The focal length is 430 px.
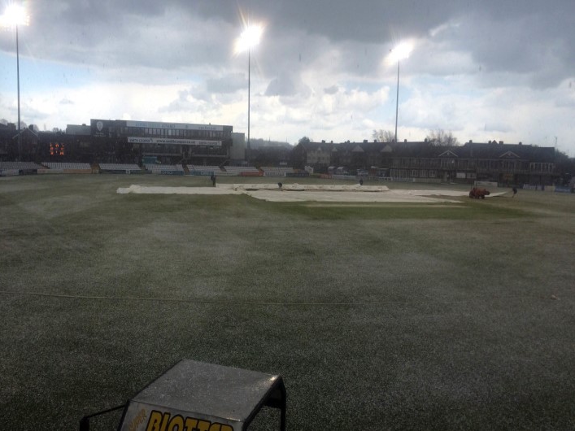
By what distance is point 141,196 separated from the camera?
3736 cm

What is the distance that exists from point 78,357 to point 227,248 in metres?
9.74

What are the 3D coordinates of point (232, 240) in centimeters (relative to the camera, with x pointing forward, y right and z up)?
(1890, -244, -110)

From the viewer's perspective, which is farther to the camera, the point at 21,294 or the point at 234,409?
the point at 21,294

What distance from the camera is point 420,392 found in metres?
6.70

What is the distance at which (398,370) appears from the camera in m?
7.39

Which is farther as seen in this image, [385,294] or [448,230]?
[448,230]

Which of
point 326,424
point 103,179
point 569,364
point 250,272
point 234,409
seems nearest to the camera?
point 234,409

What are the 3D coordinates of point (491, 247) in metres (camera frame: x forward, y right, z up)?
(18.43, 8.77, -1.38)

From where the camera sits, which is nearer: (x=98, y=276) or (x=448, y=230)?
(x=98, y=276)

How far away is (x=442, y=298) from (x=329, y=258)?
16.7 ft

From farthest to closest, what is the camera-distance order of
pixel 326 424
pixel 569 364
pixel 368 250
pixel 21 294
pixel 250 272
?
1. pixel 368 250
2. pixel 250 272
3. pixel 21 294
4. pixel 569 364
5. pixel 326 424

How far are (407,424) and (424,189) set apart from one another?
2097 inches

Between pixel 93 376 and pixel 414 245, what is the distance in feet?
47.4

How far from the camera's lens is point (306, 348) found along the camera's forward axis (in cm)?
819

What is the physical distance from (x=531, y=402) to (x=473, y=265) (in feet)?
30.5

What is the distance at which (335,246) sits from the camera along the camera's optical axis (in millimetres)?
17877

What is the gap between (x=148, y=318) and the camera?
951cm

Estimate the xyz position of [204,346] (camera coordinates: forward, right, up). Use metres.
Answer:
(8.14, -1.58, -2.50)

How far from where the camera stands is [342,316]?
9.89m

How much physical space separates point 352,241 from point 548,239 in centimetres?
1002

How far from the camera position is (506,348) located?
8379 mm

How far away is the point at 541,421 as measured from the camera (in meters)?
5.98
